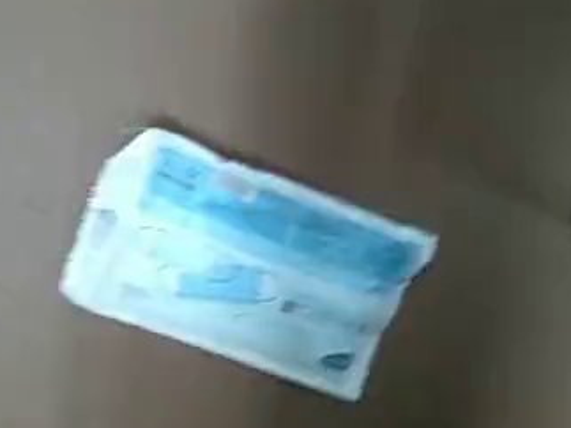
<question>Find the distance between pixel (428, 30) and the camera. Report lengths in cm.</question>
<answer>Approx. 47.8 centimeters</answer>
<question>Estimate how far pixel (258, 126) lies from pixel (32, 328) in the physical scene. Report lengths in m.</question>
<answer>Approx. 0.228 meters</answer>
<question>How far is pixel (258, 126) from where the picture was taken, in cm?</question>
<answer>Approx. 48.2 centimeters</answer>
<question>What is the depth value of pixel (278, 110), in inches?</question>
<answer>Approx. 18.9 inches</answer>
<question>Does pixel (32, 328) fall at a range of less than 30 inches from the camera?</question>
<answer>Yep</answer>
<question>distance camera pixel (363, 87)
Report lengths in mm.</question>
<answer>Approx. 484 millimeters</answer>
